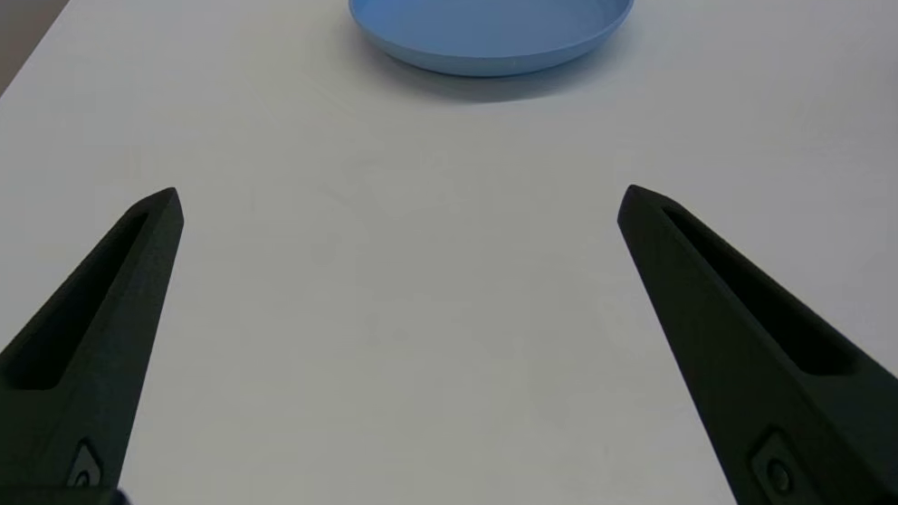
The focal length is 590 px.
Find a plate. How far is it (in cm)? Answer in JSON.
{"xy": [491, 2], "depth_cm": 45.2}
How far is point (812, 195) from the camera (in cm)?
28.8
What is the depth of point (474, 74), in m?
0.38
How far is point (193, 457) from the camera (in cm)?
22.5
